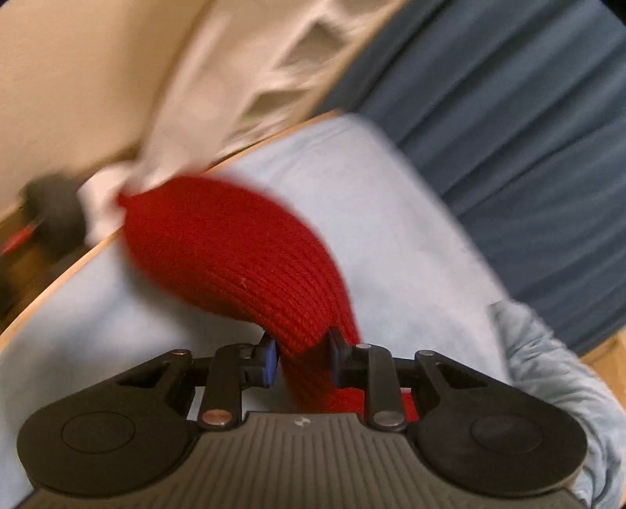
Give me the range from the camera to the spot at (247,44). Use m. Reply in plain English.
Looking through the camera, the spot at (247,44) is about 0.551 m away.
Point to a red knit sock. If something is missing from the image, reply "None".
(235,251)
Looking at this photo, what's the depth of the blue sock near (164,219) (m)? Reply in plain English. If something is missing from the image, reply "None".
None
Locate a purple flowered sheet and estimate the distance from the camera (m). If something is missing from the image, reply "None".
None
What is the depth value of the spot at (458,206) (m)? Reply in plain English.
The spot at (458,206) lies at roughly 1.070 m from the camera.
